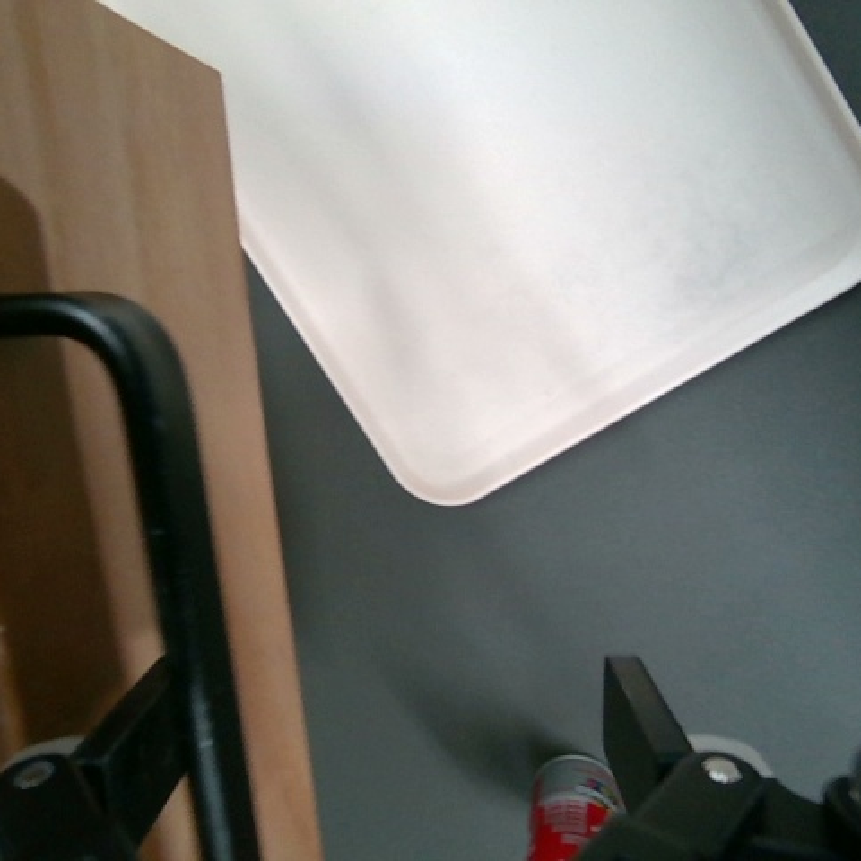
In the wrist camera frame, the gripper points at the thin black bar handle at (115,327) by going up.
Relative to the gripper, the thin black bar handle at (115,327) is on the left.
